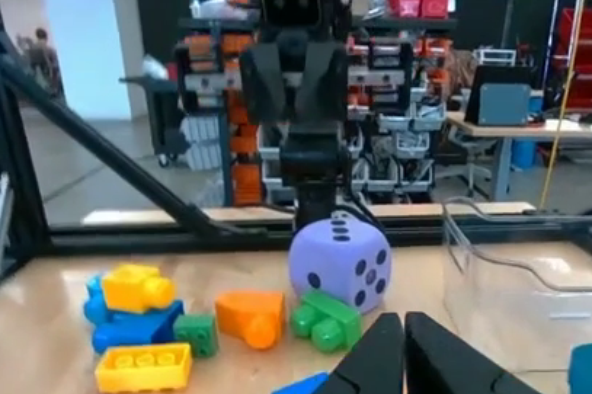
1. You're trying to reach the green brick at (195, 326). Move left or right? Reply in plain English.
Left for the green brick at (195, 326).
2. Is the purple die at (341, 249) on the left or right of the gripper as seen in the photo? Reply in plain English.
Pretty sure it's left.
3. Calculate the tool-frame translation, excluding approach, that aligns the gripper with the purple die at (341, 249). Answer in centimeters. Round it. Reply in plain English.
The in-plane displacement from the gripper axis to the purple die at (341, 249) amounts to 2 centimeters to the left and 10 centimeters down.
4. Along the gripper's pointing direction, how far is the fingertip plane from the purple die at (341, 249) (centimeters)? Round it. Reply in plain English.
Approx. 32 centimeters.
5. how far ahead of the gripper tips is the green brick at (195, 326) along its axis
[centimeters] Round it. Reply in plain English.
About 25 centimeters, forward only.
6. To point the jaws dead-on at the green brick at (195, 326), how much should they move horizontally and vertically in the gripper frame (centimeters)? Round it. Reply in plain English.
Go 14 centimeters to the left and 14 centimeters down.
